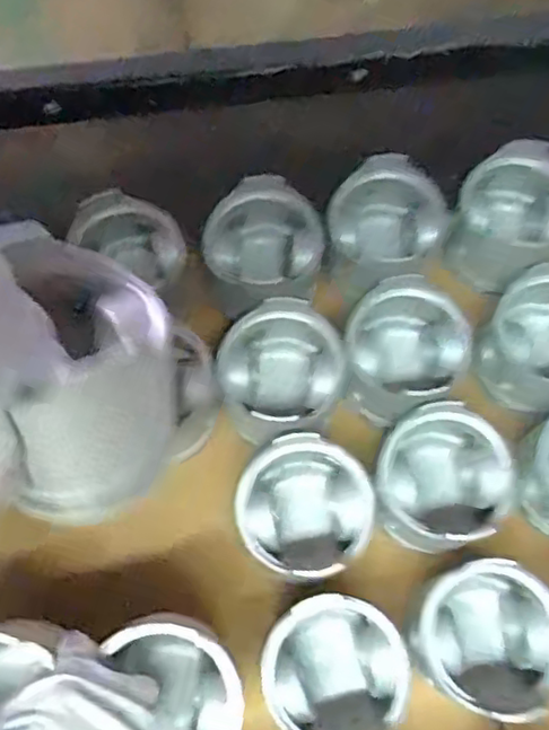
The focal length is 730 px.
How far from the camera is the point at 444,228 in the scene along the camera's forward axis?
2.239 ft

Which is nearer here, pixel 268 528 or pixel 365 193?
pixel 268 528

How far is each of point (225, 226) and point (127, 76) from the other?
6.70 inches

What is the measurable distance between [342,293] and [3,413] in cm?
43.2

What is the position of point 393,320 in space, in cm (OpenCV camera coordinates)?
(10.9, -4.0, 66.6)

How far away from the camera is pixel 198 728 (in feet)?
1.533

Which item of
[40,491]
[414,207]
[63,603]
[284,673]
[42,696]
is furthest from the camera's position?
[414,207]

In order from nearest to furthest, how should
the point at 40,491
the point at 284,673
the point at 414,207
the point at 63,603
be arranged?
the point at 40,491 → the point at 284,673 → the point at 63,603 → the point at 414,207

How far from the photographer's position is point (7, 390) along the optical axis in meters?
0.308

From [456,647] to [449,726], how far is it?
0.291 feet

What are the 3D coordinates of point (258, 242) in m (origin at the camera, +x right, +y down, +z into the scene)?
(-0.016, -0.120, 0.710)

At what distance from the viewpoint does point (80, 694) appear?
41.0 cm

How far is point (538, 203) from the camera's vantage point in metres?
0.691

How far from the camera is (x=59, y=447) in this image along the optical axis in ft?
1.118

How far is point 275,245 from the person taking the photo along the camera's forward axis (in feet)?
2.329

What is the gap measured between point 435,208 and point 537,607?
0.354 meters

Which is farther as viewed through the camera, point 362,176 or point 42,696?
point 362,176

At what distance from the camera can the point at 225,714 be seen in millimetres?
464

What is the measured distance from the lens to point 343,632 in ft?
1.888

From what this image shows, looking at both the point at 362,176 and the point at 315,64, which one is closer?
the point at 315,64

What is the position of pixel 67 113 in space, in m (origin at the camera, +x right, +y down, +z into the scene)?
(-0.153, -0.187, 0.542)

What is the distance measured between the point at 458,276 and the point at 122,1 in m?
1.545

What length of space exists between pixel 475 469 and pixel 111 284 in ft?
1.170
